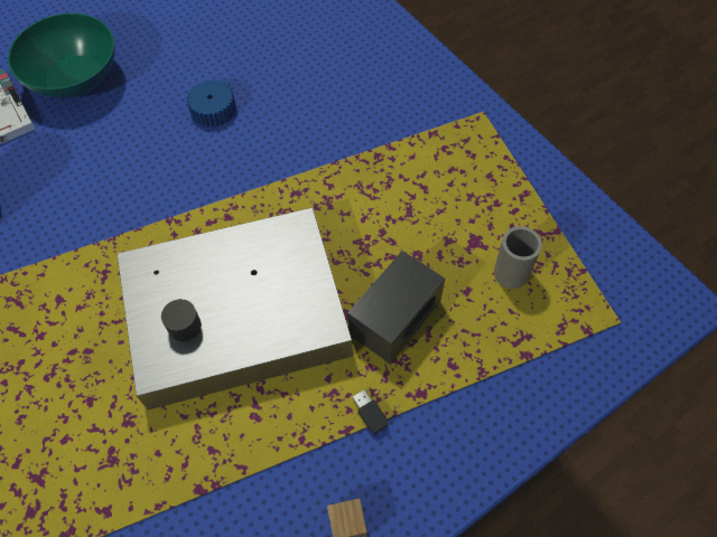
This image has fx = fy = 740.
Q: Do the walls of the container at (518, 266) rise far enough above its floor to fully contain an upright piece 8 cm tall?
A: No
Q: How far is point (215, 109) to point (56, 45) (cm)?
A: 21
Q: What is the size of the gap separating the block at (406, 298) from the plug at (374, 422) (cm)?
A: 3
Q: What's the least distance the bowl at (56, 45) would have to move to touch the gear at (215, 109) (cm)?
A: 9
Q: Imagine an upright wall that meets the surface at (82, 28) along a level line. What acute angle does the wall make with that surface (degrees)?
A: 27
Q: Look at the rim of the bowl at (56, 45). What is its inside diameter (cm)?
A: 11
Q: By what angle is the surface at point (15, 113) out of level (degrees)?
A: 0
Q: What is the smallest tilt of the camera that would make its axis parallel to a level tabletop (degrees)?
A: 61
